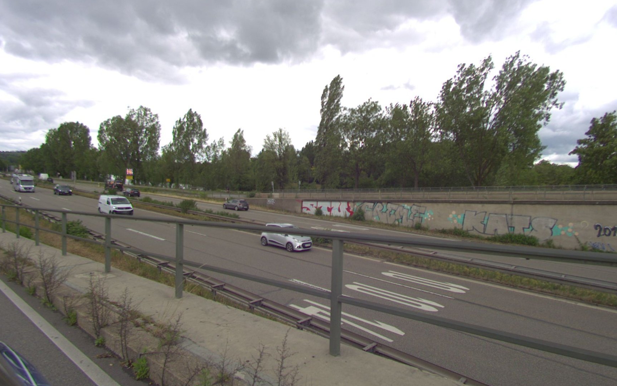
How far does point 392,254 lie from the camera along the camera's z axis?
21256 mm

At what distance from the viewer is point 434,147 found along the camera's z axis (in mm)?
41136

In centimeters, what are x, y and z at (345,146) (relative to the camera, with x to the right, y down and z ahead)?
(505, -612, 4870)

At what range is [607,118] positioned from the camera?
34.0m

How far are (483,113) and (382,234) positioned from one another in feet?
64.2

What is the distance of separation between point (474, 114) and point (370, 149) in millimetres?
13619

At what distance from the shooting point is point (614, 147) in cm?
3220

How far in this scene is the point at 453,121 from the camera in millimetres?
48210

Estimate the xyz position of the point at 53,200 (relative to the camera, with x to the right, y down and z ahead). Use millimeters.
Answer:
(-35991, 1069, 50653)

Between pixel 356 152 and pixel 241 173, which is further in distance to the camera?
pixel 241 173

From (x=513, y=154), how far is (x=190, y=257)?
1634 inches

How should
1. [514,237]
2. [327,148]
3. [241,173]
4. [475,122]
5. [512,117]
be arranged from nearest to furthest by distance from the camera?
1. [514,237]
2. [512,117]
3. [475,122]
4. [327,148]
5. [241,173]

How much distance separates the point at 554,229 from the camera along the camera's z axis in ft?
91.3

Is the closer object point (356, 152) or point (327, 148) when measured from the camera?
point (356, 152)

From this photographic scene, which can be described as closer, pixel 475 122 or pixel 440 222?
pixel 440 222

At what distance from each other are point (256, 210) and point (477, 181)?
29.5m

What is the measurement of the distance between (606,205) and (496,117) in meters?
23.1

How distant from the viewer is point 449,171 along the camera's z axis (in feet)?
134

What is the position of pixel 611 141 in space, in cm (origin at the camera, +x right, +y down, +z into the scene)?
(2834, -471, 3346)

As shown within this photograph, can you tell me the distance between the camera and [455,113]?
45775mm

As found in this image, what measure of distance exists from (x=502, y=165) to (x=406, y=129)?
13136 millimetres

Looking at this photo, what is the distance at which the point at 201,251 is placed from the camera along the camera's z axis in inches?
830

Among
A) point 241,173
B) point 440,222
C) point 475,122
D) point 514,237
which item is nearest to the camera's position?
point 514,237
